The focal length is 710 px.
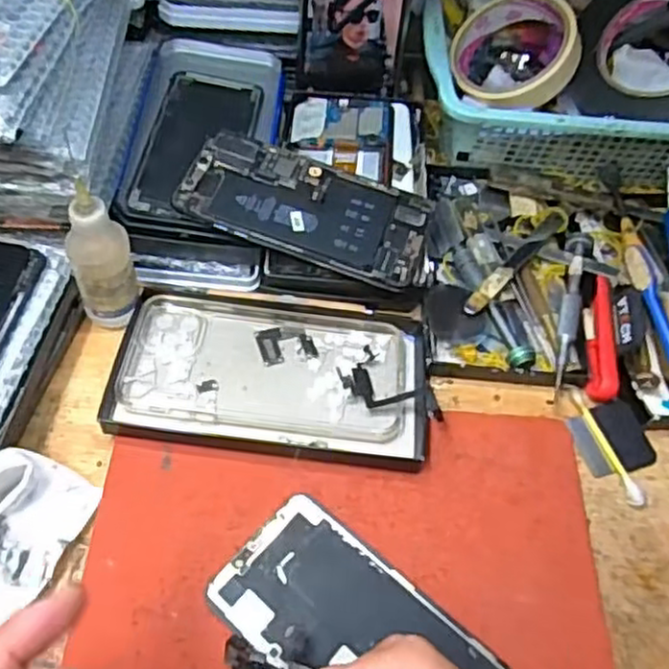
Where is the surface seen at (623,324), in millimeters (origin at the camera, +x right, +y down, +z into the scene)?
(171, -6, 429)

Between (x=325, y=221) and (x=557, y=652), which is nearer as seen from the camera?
(x=557, y=652)

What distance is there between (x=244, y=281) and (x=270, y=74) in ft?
0.563

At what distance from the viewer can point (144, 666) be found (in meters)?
0.326

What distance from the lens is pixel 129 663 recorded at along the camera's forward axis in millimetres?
326

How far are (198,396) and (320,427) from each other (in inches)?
2.81

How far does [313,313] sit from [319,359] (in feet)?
0.102

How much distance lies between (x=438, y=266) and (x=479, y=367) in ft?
0.258

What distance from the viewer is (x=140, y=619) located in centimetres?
33.7

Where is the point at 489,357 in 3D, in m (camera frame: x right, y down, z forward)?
(0.093, 0.014, 0.435)

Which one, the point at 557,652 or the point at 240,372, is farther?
the point at 240,372

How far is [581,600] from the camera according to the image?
362 mm

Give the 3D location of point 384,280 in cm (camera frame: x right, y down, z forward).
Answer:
(3.0, -3.2, 42.3)

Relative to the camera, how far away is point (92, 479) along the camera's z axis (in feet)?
1.236

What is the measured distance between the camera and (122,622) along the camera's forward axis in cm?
33.5

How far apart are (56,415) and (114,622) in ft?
0.403

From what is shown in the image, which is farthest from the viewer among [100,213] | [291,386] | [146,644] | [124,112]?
[124,112]

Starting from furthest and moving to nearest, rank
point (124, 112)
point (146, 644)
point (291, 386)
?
1. point (124, 112)
2. point (291, 386)
3. point (146, 644)

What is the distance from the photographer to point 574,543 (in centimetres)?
37.7

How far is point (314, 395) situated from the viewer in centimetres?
41.0

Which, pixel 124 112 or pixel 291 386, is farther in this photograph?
pixel 124 112

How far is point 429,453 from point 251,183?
0.197m

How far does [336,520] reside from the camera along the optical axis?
372 millimetres
